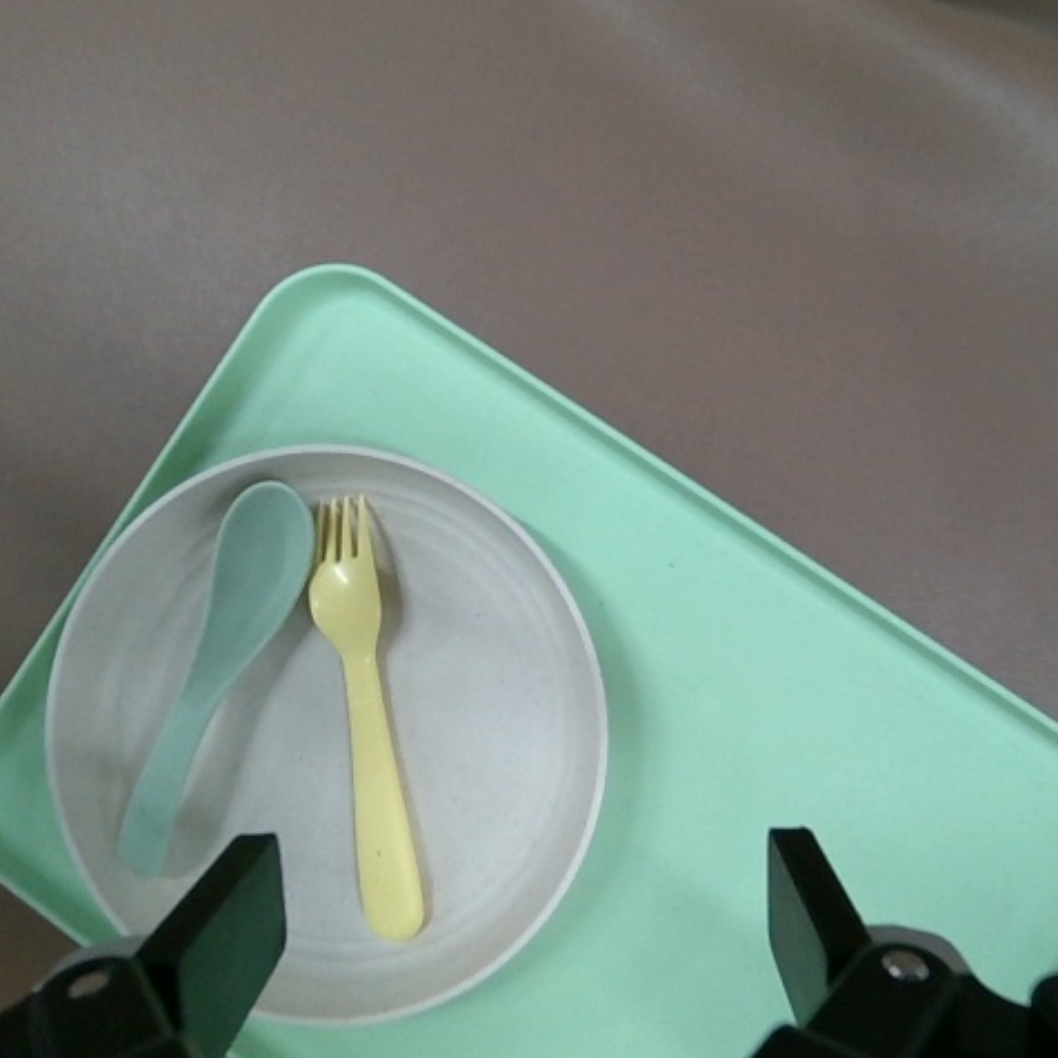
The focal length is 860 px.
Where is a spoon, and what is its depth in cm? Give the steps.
Position in the image: (263, 550)
Endpoints: (156, 875), (286, 484)
Span in the image = sqrt((286 - 156)^2 + (875 - 484)^2) = 412 px
Actual span ≈ 14.8 cm
Distance = focal length * actual span / span in the image = 860 * 14.8 / 412 = 30.9 cm
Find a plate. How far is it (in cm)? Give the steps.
Position in the image: (492, 661)
Endpoints: (82, 587), (574, 869)
Span in the image = sqrt((574 - 82)^2 + (869 - 587)^2) = 567 px
Actual span ≈ 19.4 cm
Distance = focal length * actual span / span in the image = 860 * 19.4 / 567 = 29.4 cm
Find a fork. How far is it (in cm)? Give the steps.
Position in the image: (343, 590)
Endpoints: (331, 499), (393, 939)
Span in the image = sqrt((393 - 331)^2 + (939 - 499)^2) = 444 px
Actual span ≈ 15.9 cm
Distance = focal length * actual span / span in the image = 860 * 15.9 / 444 = 30.8 cm
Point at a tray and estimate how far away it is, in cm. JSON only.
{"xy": [772, 701], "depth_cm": 30.6}
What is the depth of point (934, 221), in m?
0.310
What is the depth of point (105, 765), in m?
0.306
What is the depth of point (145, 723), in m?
0.309
